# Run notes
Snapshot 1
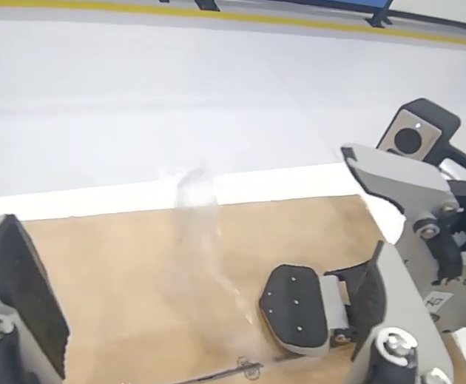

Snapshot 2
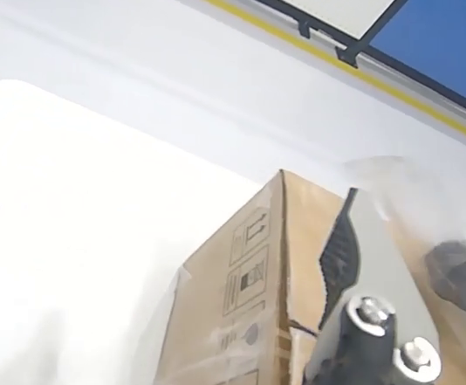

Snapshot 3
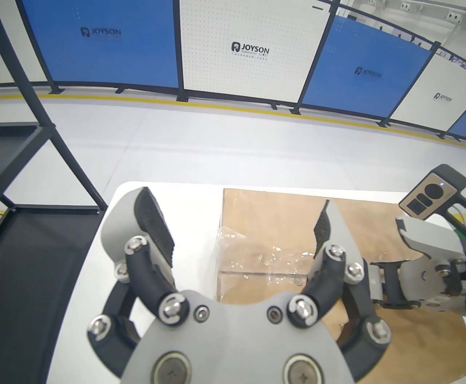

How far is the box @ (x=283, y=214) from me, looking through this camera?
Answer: The camera sees the box @ (x=283, y=214) at a depth of 0.24 metres.
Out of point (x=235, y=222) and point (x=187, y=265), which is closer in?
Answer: In the depth comparison of point (x=235, y=222) and point (x=187, y=265), the closer one is point (x=235, y=222).
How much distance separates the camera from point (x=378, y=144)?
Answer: From the viewpoint of this photo, point (x=378, y=144) is 2.14 metres away.
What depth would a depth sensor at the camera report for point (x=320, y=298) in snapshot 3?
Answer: Looking through the camera, point (x=320, y=298) in snapshot 3 is about 0.06 metres away.
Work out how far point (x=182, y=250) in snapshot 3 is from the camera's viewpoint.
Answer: The distance from the camera to point (x=182, y=250) in snapshot 3 is 0.35 metres.
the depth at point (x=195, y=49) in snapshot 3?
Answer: Point (x=195, y=49) in snapshot 3 sits 1.78 metres from the camera.
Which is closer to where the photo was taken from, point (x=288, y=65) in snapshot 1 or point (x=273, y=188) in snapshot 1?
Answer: For point (x=288, y=65) in snapshot 1 versus point (x=273, y=188) in snapshot 1, closer to the camera is point (x=273, y=188) in snapshot 1.
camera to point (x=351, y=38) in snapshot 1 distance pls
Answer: From where the picture was taken, point (x=351, y=38) in snapshot 1 is about 2.70 metres away.
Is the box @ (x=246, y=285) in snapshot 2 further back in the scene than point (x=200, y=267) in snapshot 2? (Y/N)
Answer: N
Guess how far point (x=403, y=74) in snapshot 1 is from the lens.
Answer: From the lens, point (x=403, y=74) in snapshot 1 is about 2.54 metres away.
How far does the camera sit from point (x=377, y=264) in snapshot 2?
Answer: The depth of point (x=377, y=264) in snapshot 2 is 0.10 metres.
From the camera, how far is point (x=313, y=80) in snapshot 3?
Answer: The depth of point (x=313, y=80) in snapshot 3 is 2.11 metres.
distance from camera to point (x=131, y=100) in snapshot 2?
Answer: Point (x=131, y=100) in snapshot 2 has a depth from the camera of 1.46 metres.
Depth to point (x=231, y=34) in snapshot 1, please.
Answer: Looking through the camera, point (x=231, y=34) in snapshot 1 is about 2.25 metres away.
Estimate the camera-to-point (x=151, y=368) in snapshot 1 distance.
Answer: The distance from the camera to point (x=151, y=368) in snapshot 1 is 0.18 metres.
